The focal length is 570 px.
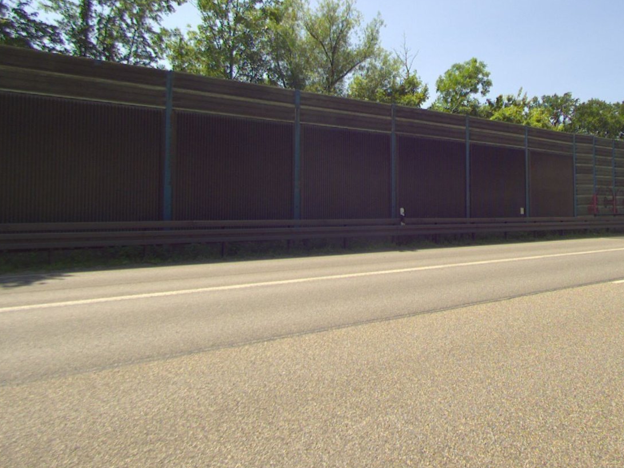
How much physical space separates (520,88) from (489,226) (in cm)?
1202

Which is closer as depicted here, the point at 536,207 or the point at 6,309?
the point at 6,309

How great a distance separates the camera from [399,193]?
20.0 metres

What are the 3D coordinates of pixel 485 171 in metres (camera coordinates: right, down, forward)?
(7.10, -2.43, 22.56)

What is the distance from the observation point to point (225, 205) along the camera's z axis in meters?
16.3

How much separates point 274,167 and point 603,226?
16.7 metres

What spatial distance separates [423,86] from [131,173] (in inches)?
744

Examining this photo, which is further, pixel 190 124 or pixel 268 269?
pixel 190 124

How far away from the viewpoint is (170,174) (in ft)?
50.9

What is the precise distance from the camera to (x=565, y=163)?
2587 cm

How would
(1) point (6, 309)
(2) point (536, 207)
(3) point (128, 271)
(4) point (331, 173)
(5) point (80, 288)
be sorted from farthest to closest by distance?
(2) point (536, 207) > (4) point (331, 173) > (3) point (128, 271) > (5) point (80, 288) > (1) point (6, 309)

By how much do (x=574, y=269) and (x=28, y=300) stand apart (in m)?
10.3

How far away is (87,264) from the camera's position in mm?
12819

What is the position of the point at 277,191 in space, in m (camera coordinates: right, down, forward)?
(-1.01, -1.23, 17.24)

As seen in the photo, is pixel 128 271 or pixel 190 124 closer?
pixel 128 271

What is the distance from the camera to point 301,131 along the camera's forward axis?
58.2 ft

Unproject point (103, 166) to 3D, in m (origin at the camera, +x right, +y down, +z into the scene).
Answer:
(-5.07, -1.63, 14.53)

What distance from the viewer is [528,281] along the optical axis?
10.1 metres

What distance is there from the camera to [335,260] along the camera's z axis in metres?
14.2

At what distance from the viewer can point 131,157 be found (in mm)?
14902

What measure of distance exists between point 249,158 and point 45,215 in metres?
5.43

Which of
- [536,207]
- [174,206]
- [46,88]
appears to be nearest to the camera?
[46,88]

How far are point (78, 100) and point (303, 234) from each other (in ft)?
21.5
